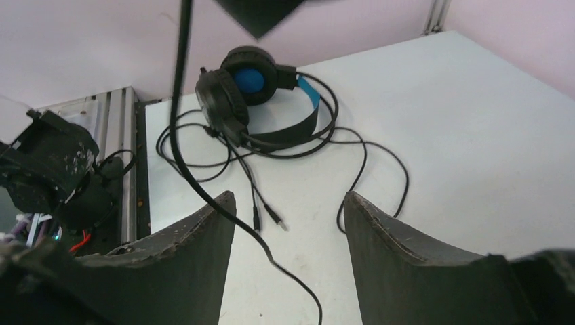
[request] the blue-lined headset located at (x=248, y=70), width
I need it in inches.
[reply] 7.5
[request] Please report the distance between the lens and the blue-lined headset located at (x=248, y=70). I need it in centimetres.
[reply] 47.7
